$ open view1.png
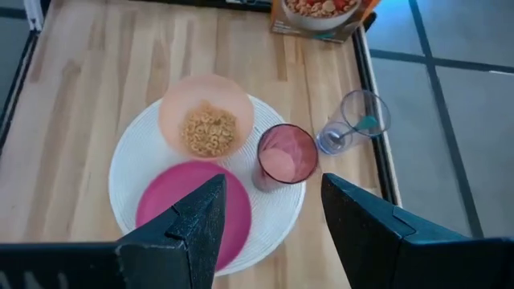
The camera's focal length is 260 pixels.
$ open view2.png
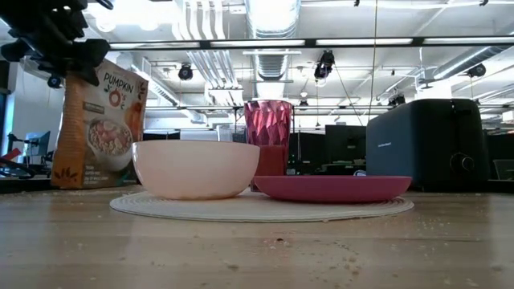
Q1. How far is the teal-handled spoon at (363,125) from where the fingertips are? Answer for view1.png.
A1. 39.6 cm

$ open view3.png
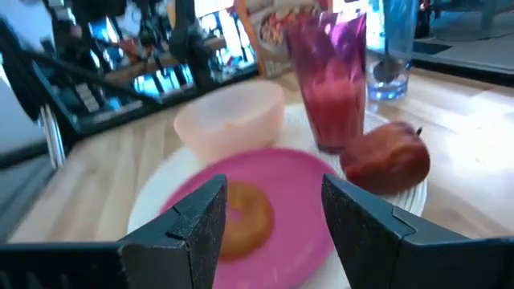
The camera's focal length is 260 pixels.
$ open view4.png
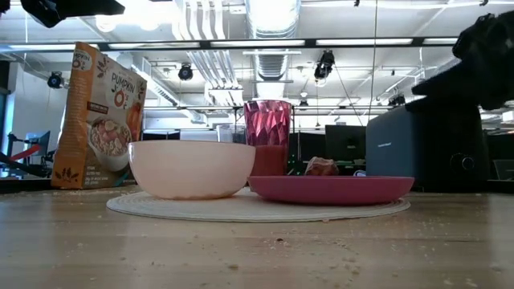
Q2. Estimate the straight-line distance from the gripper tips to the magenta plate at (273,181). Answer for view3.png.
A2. 20.2 cm

